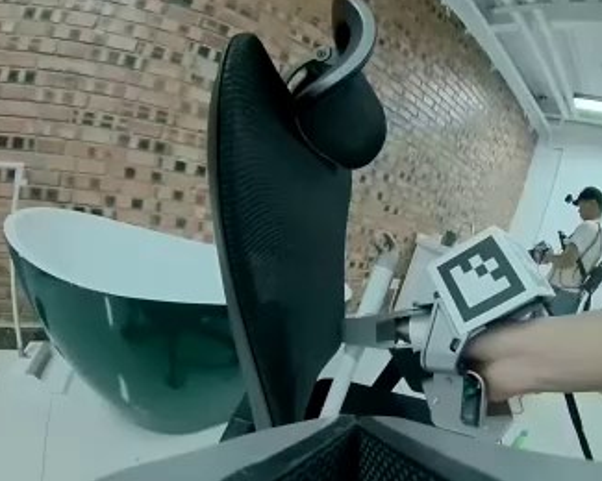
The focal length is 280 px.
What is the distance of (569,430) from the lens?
98.2cm

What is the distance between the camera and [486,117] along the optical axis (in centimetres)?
198.7

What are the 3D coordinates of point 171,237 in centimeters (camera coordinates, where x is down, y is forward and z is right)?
(-2.1, 118.9, -56.0)

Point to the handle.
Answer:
(351, 369)

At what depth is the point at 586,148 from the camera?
208.3 cm

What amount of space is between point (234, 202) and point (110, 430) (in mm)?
1065

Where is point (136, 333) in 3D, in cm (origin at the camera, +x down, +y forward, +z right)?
(19.7, 57.3, -37.6)

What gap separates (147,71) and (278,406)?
1.242 meters

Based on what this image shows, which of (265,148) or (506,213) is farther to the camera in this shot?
(506,213)

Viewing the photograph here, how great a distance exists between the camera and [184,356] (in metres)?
0.659

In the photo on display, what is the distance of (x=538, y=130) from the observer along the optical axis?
247.0 centimetres

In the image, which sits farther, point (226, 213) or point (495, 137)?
point (495, 137)

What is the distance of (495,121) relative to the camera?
206.0 centimetres

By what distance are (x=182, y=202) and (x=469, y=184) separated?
2.163m

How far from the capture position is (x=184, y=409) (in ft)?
2.450

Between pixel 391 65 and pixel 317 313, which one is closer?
pixel 317 313

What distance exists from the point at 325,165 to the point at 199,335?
0.513 meters

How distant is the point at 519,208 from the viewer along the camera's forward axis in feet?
8.800
